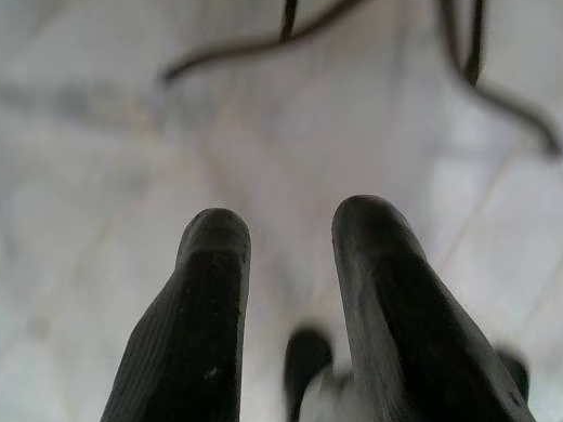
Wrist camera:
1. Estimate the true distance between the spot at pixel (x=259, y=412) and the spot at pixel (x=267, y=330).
11.6 centimeters.
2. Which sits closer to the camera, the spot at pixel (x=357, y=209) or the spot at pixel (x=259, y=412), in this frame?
The spot at pixel (x=357, y=209).
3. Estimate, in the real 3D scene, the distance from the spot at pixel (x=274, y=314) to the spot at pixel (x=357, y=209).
58.6 centimeters.
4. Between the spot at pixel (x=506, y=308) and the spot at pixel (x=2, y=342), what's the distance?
76.1 centimeters.
